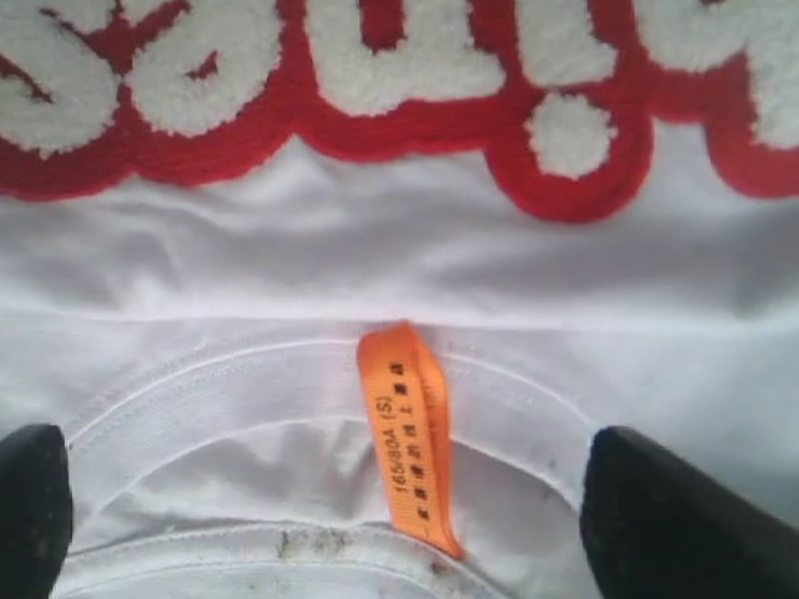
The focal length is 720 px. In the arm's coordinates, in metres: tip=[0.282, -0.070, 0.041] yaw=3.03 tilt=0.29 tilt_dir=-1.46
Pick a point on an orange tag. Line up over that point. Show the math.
Orange tag: at (402, 374)
Spot straight below the gripper: (335, 393)
Gap right in the picture ≈ 0.015 m
Gap up in the picture ≈ 0.007 m
Picture right, in the arm's axes = (cos(yaw), sin(yaw)) = (cos(3.03), sin(3.03)) = (-0.994, 0.111)
Picture up, in the arm's axes = (-sin(yaw), cos(yaw)) = (-0.111, -0.994)
Move = gap right · picture right + gap up · picture up = 0.015 · (-0.994, 0.111) + 0.007 · (-0.111, -0.994) = (-0.016, -0.005) m
Target = tip + move = (0.282, -0.070) + (-0.016, -0.005) = (0.266, -0.075) m
Length of the move = √((-0.016)² + (-0.005)²) = 0.017 m
Already lined up (within 0.02 m)? 0.017 < 0.02, so yes
